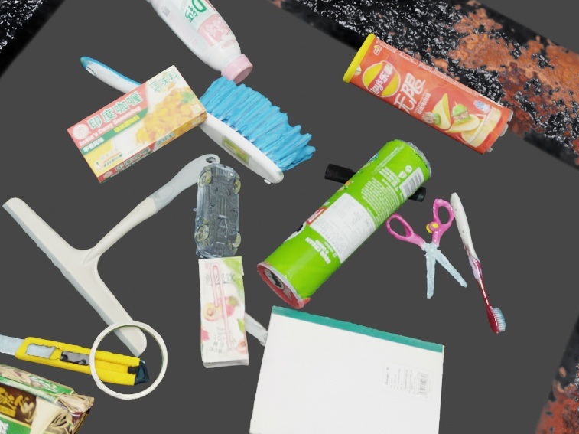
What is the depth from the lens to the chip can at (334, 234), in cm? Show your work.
Opposite edges: (417, 148), (274, 292)
Real size across the view ≈ 24.4 cm
Apparent size = √((417 - 274)² + (292 - 148)²) = 203 px
Focal length ≈ 700 px
Distance = focal length × real size / apparent size = 700 × 24.4 / 203 = 84.1 cm
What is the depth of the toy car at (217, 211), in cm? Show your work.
Opposite edges: (217, 163), (217, 258)
Real size across the view ≈ 11.5 cm
Apparent size = 258 - 163 = 95 px
Distance = focal length × real size / apparent size = 700 × 11.5 / 95 = 84.7 cm
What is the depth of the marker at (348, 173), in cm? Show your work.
Opposite edges: (325, 170), (425, 196)
Real size across the view ≈ 13.4 cm
Apparent size = √((425 - 325)² + (196 - 170)²) = 103 px
Distance = focal length × real size / apparent size = 700 × 13.4 / 103 = 91.1 cm
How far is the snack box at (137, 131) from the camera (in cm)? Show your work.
Opposite edges: (83, 157), (192, 89)
Real size across the view ≈ 15.7 cm
Apparent size = √((192 - 83)² + (157 - 89)²) = 128 px
Distance = focal length × real size / apparent size = 700 × 15.7 / 128 = 85.9 cm
